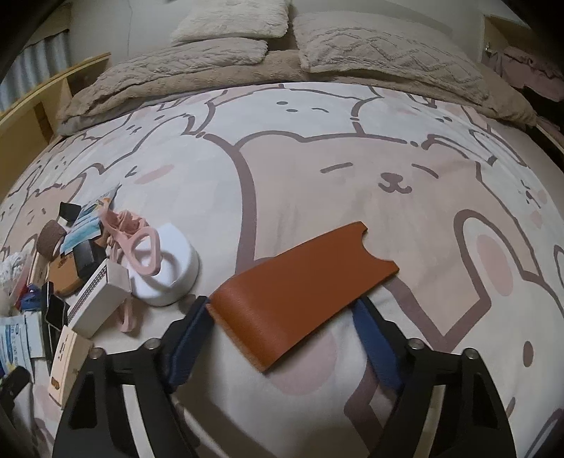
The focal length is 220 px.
Which of the cartoon-bear bedsheet located at 353,158 and the orange leather sleeve located at 299,292 is at the front, depth-wise?
Measured from the camera, the closer of the cartoon-bear bedsheet located at 353,158 and the orange leather sleeve located at 299,292 is the orange leather sleeve.
Is the spot at 335,415 farther from the camera than the white round holder located at 169,274?
No
Pick the nearer of the spot at 248,201 and the spot at 399,335.
Weighing the spot at 248,201 against the spot at 399,335 for camera distance, the nearer is the spot at 399,335.
Which is nearer to the camera, would you say: the pink clip located at 141,247 or the spot at 252,423?
Between the spot at 252,423 and the pink clip located at 141,247, the nearer to the camera turns out to be the spot at 252,423.
the depth at the spot at 181,90, in inches?
In this image, the depth of the spot at 181,90 is roughly 17.5 inches.
For the spot at 275,207 and the spot at 365,413, whose distance to the camera is larger?
Of the two, the spot at 275,207 and the spot at 365,413, the farther is the spot at 275,207.
